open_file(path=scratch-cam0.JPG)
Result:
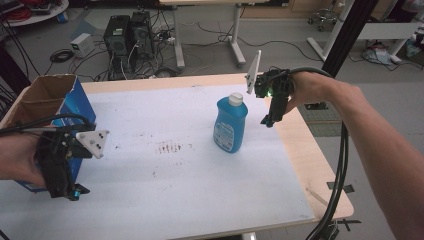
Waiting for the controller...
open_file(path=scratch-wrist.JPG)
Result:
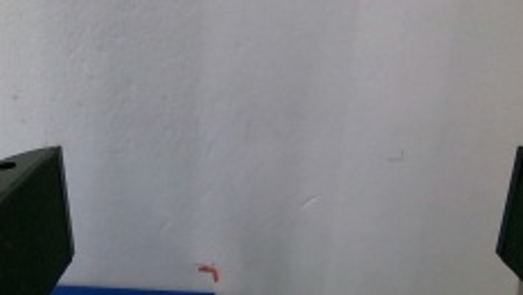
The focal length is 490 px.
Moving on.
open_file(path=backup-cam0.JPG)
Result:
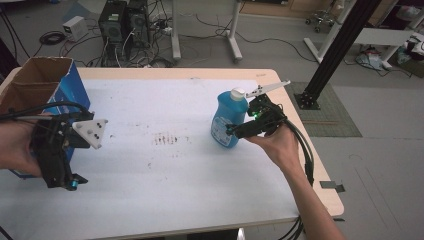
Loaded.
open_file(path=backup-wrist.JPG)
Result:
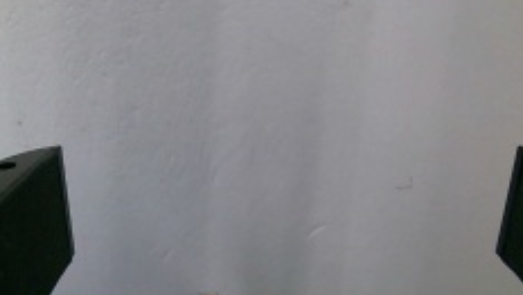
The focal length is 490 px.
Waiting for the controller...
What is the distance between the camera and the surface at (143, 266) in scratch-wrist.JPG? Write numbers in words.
twenty-three centimetres
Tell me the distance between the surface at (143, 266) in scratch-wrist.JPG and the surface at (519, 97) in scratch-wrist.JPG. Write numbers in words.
eighteen centimetres
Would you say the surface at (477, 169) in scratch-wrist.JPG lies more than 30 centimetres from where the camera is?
no
